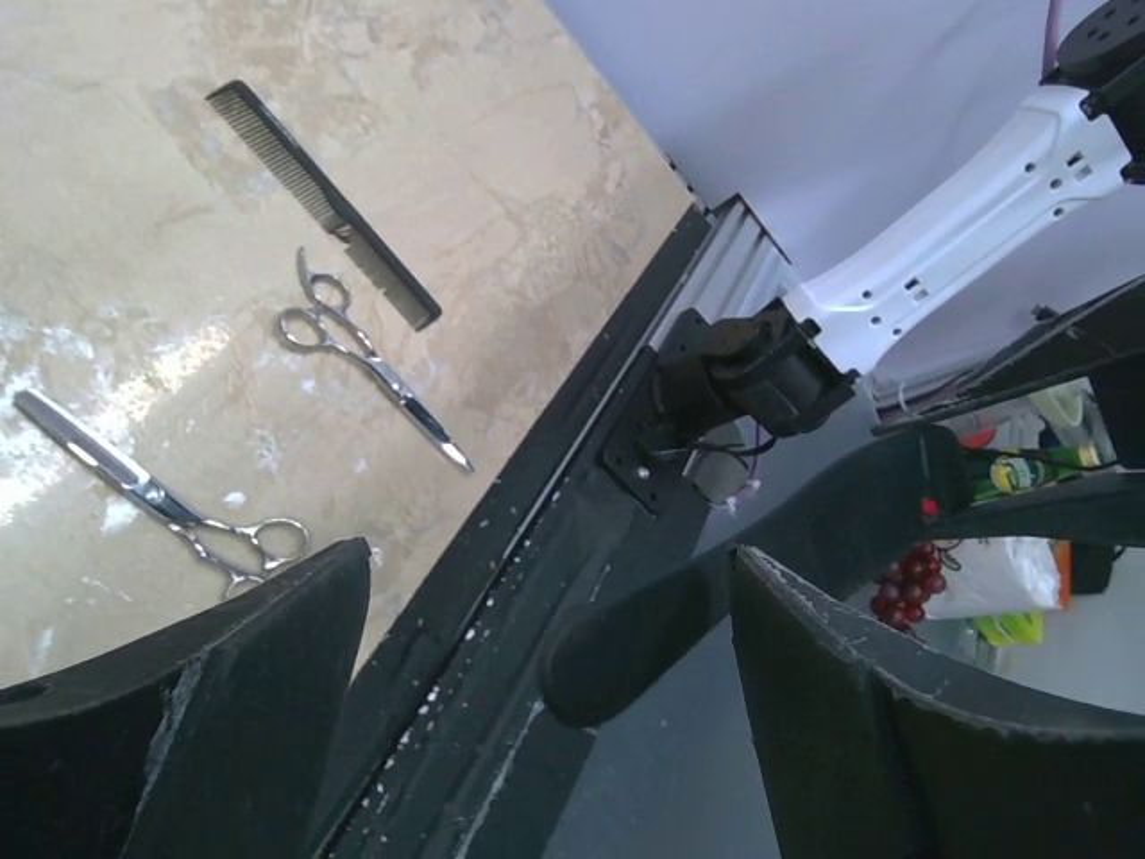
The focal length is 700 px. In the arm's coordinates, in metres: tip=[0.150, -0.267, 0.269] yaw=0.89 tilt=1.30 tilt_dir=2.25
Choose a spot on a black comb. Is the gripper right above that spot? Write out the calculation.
Black comb: pixel (237, 102)
Spot straight below the gripper: (245, 643)
Error right in the picture ≈ -0.059 m
Error up in the picture ≈ 0.308 m
Picture right, in the arm's axes = (cos(yaw), sin(yaw)) = (cos(0.89), sin(0.89)) = (0.629, 0.777)
Picture up, in the arm's axes = (-sin(yaw), cos(yaw)) = (-0.777, 0.629)
Move = error right × picture right + error up × picture up = -0.059 × (0.629, 0.777) + 0.308 × (-0.777, 0.629) = (-0.276, 0.148) m
Goal = tip + move = (0.150, -0.267) + (-0.276, 0.148) = (-0.126, -0.119) m
Length of the move = √((-0.276)² + 0.148²) = 0.313 m
Lined up (within 0.02 m)? 0.313 ≥ 0.02, so no
